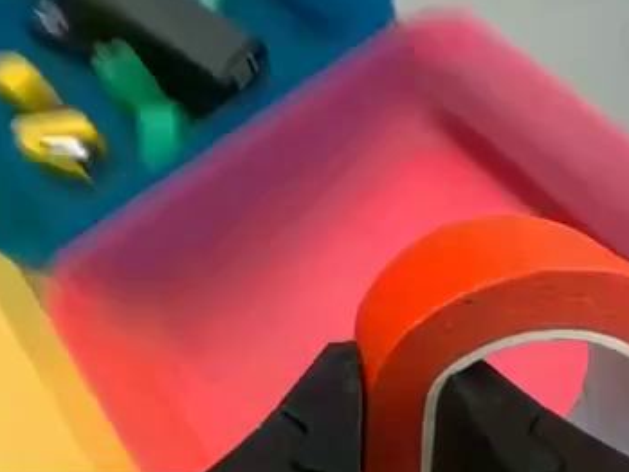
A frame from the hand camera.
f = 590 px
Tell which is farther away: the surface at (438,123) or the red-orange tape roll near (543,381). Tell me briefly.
The surface at (438,123), by depth.
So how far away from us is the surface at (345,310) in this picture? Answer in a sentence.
Its depth is about 249 mm.
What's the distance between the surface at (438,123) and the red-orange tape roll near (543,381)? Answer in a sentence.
My estimate is 126 mm.
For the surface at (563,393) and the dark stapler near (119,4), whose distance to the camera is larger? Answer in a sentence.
That would be the dark stapler near (119,4).
